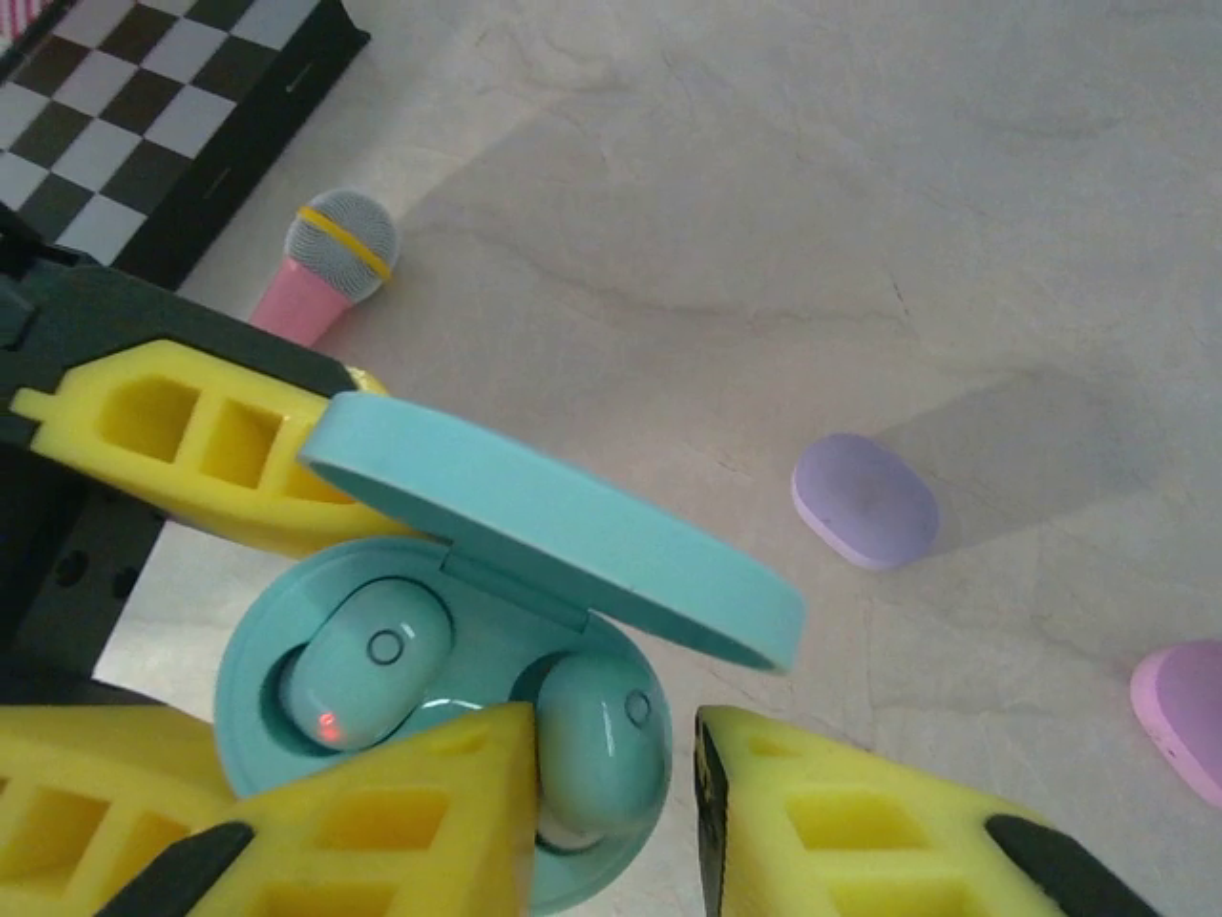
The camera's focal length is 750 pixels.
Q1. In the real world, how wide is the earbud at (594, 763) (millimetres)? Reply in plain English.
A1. The earbud at (594, 763) measures 16 mm across.

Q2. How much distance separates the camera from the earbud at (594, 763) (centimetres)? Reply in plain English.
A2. From the lens, the earbud at (594, 763) is about 8 cm away.

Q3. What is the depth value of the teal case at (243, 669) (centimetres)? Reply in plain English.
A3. The teal case at (243, 669) has a depth from the camera of 9 cm.

